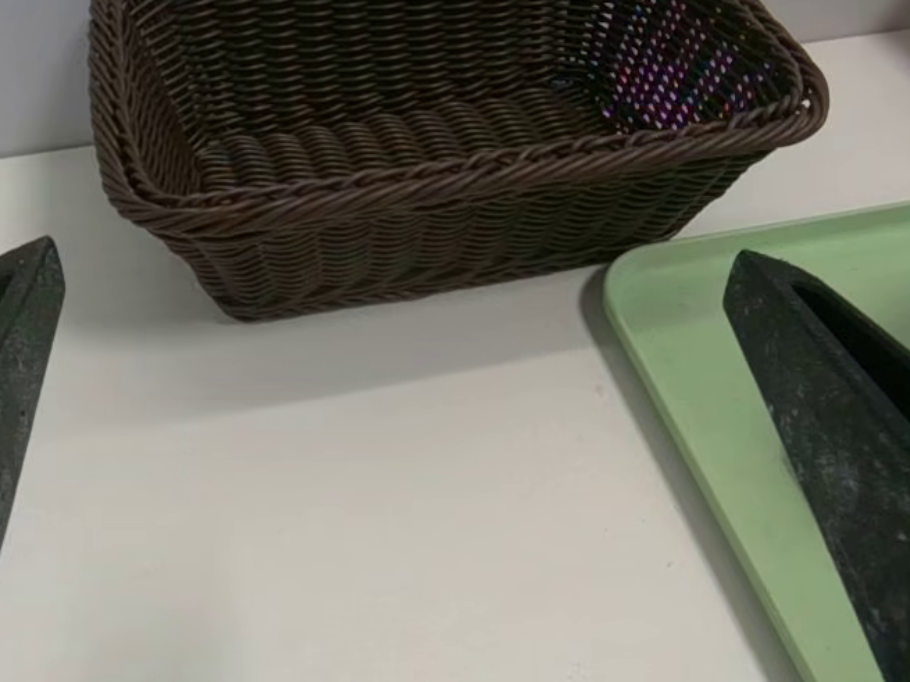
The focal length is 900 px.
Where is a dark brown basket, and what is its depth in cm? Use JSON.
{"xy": [438, 104], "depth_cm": 51.5}
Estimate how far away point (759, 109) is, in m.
0.352
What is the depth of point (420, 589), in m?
0.326
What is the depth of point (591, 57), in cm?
50.7
